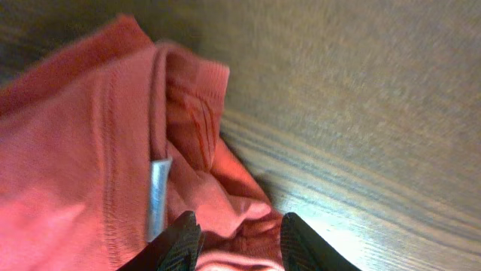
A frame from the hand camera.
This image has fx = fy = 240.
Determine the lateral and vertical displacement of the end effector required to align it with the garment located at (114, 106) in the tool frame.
2.4 inches left, 1.3 inches up
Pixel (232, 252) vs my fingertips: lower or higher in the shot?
lower
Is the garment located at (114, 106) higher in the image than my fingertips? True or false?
true
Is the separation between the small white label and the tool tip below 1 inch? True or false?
false
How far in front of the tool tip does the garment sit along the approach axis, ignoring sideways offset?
1.7 inches
